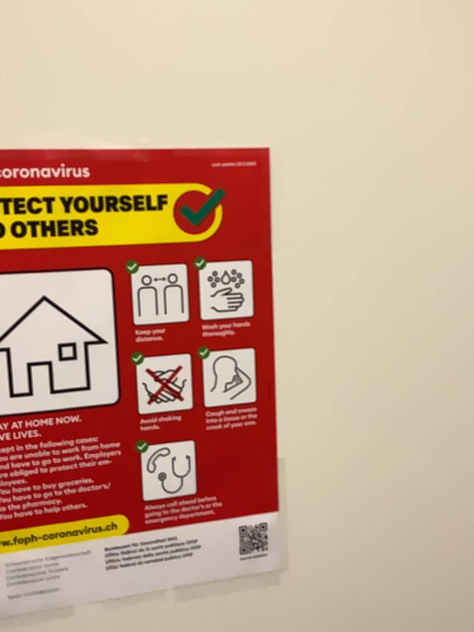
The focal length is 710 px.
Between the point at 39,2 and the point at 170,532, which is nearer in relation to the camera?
the point at 39,2

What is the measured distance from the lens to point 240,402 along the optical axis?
68cm

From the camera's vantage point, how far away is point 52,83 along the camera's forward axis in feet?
1.98

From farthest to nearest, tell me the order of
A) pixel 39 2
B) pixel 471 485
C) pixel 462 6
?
pixel 471 485 > pixel 462 6 > pixel 39 2

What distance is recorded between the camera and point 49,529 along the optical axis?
649 millimetres

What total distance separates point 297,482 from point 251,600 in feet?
0.43

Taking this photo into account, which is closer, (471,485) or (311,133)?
(311,133)

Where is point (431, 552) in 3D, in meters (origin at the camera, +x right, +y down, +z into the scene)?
(0.21, 0.26, 0.78)

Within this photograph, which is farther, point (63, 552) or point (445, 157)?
point (445, 157)

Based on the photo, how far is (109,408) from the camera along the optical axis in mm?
652

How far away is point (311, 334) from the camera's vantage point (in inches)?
27.6

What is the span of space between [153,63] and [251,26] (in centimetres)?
10

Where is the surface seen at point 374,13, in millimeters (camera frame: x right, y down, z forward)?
(131, -287, 678)

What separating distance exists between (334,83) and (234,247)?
184 millimetres

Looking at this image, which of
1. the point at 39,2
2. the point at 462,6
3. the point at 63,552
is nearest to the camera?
the point at 39,2

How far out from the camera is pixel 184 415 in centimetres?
67

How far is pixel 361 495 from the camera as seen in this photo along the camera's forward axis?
74cm

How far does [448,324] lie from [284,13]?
1.15 feet

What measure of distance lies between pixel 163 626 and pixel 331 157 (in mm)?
486

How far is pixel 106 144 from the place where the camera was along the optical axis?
625 millimetres

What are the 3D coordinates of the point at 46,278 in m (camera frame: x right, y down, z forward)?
(-0.17, -0.03, 0.62)

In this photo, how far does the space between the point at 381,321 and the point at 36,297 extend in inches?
13.4

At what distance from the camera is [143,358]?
657 mm
